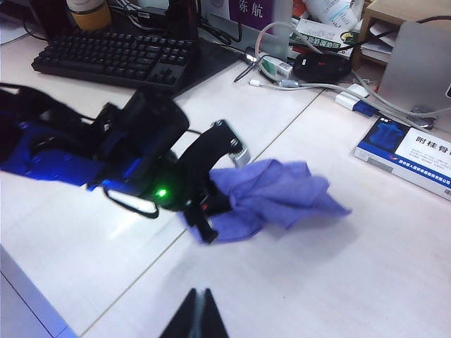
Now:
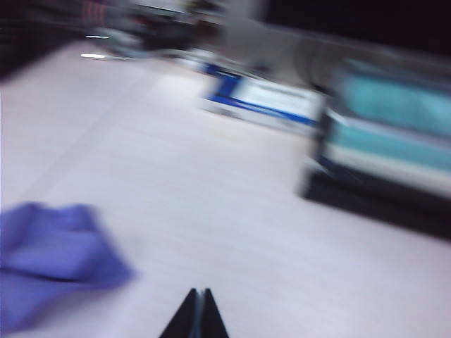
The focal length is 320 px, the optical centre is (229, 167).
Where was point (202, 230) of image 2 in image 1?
[343, 299]
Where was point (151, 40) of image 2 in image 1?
[307, 72]
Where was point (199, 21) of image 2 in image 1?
[358, 54]
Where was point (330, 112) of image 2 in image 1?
out of view
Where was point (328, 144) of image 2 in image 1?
out of view
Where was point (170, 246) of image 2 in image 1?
[309, 308]
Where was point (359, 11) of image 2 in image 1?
out of view
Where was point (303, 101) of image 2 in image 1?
out of view
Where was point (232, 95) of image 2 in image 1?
[389, 147]
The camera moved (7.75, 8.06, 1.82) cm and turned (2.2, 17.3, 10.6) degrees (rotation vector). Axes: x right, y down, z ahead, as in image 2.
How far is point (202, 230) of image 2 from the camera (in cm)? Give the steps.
Same point in image 1: (343, 299)
Lens distortion: small
With the camera's turn undone = (343, 299) rotated by (-2.2, -17.3, -10.6) degrees = (265, 291)
Disparity in x = 265 - 202 = 63 px
Pixels from centre = 265 - 229 = 36 px
Depth = (focal length * move right - pixels from centre * move ahead) / disparity = (320 * 7.75 - 36 * 1.82) / 63 = (2480 - 65.52) / 63 = 2414.48 / 63 = 38.3 cm
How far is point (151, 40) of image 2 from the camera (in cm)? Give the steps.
Same point in image 1: (307, 72)
Lens distortion: small
With the camera's turn undone = (307, 72) rotated by (-2.2, -17.3, -10.6) degrees = (192, 83)
Disparity in y = 83 - 40 = 43 px
Pixels from centre = 83 - 167 = -84 px
Depth = (focal length * move down - pixels from centre * move ahead) / disparity = (320 * 8.06 - (-84) * 1.82) / 43 = (2579.2 - (-152.88)) / 43 = 2732.08 / 43 = 63.5 cm
